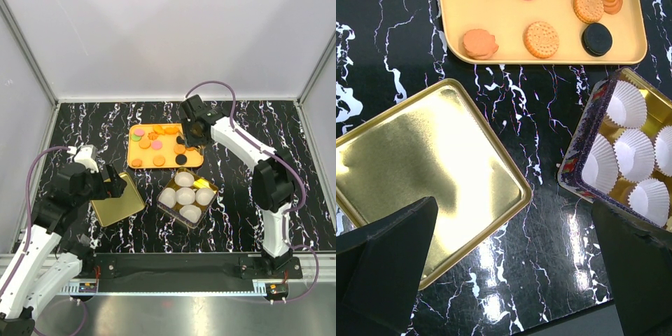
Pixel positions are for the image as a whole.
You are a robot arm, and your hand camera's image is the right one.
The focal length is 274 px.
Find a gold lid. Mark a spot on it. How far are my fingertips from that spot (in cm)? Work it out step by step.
Where the fingertips would meet: at (515, 206), depth: about 14.9 cm
Gold lid: at (419, 189), depth: about 30.2 cm
Ahead = object depth - fingertip depth = 30.2 - 14.9 = 15.3 cm
Right of the fingertips: about -10.7 cm
Down from the fingertips: about 0.1 cm
Straight-line distance = sqrt(ahead^2 + right^2 + down^2) = sqrt(15.3^2 + (-10.7)^2 + 0.1^2) = 18.7 cm
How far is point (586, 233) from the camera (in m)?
0.373
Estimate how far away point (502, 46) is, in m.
0.346
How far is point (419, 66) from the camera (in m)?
0.313
